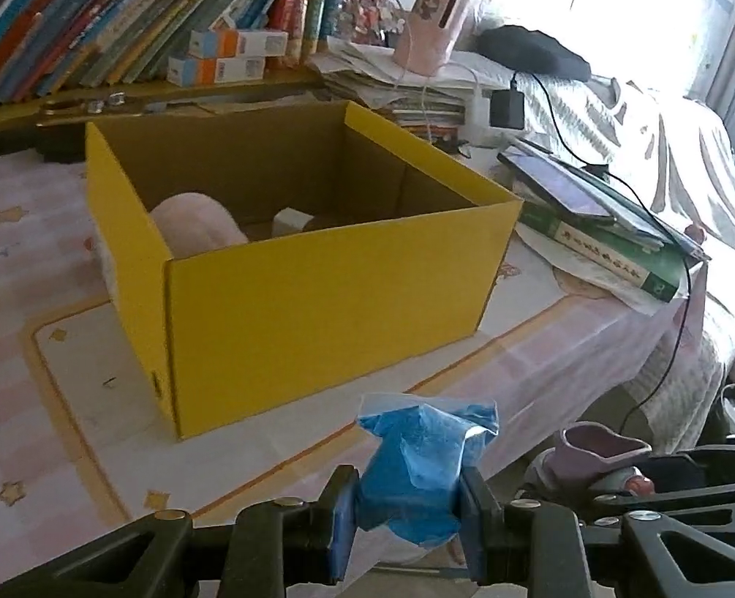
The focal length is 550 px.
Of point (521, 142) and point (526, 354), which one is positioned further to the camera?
point (521, 142)

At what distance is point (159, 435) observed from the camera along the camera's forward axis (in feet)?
0.948

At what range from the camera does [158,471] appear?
0.269m

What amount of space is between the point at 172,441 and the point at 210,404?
3.3 cm

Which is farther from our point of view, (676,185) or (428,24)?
(676,185)

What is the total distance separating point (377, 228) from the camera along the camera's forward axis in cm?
28.4

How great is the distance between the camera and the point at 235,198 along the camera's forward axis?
18.32 inches

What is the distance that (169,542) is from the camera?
0.081 meters

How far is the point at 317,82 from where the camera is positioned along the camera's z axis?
2.815ft

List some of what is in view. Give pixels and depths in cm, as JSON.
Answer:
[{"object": "crumpled blue bag", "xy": [421, 479], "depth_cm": 13.5}]

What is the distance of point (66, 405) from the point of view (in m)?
0.290

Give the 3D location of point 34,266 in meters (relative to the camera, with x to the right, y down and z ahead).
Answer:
(-0.275, -0.032, 0.393)

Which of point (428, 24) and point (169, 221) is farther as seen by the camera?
point (428, 24)

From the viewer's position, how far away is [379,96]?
2.456 feet

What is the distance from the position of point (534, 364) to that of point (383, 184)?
196 mm

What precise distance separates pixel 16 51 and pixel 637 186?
6.259ft

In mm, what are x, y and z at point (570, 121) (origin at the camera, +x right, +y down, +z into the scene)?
(580, -527, 1464)

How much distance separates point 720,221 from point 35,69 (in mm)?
2527
